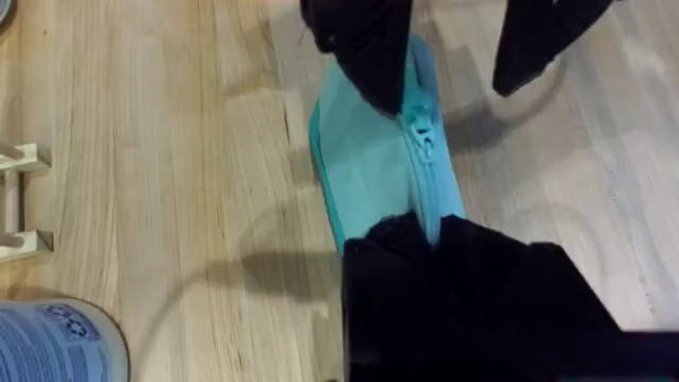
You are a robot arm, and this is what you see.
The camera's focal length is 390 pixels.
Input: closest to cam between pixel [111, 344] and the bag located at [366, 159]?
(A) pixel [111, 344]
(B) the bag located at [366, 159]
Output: (B)
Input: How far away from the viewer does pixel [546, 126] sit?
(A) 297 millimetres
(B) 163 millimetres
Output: (A)
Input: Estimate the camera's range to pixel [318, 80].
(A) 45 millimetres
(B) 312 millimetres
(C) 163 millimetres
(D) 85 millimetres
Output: (B)
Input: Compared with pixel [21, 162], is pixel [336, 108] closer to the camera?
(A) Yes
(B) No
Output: (A)
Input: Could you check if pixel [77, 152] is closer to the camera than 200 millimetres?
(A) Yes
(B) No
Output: (B)
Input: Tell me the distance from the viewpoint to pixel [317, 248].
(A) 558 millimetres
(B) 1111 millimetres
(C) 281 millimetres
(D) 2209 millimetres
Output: (C)
